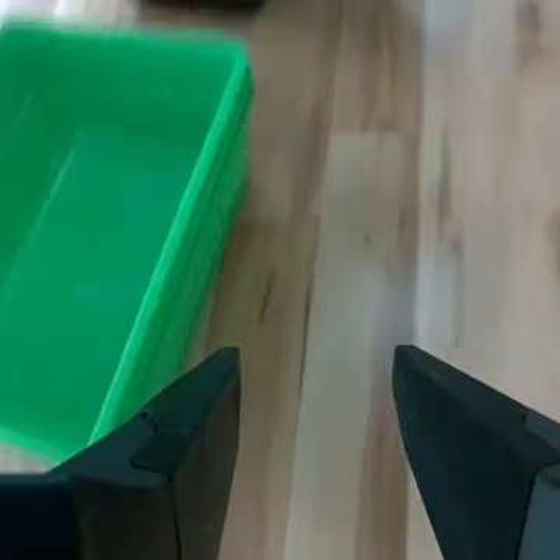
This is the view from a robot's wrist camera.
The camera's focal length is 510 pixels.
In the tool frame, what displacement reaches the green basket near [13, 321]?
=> 13.8 centimeters to the left, 4.3 centimeters down and 12.3 centimeters forward
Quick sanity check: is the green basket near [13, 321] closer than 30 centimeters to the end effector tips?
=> Yes
